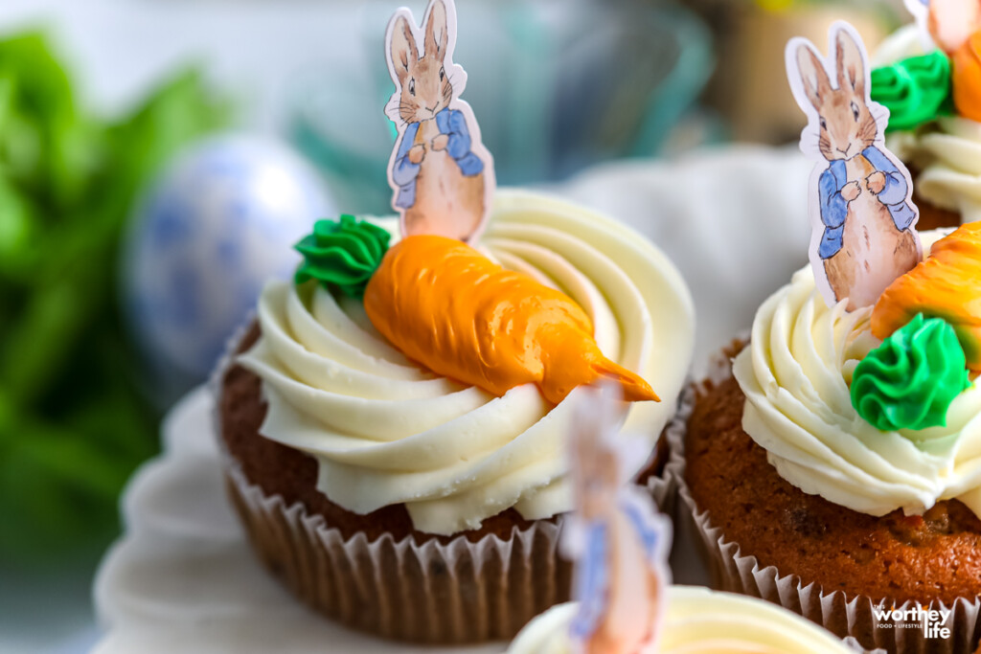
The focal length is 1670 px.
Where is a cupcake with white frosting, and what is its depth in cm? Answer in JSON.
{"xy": [432, 441], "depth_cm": 23.1}
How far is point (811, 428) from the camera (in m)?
0.22
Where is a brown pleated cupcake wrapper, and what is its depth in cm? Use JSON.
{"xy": [404, 564], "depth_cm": 24.2}
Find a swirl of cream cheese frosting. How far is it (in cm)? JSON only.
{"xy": [446, 417], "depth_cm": 23.4}
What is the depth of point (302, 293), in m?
0.26
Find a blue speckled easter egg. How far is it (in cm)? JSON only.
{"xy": [214, 247], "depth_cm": 34.1}
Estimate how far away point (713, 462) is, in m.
0.24
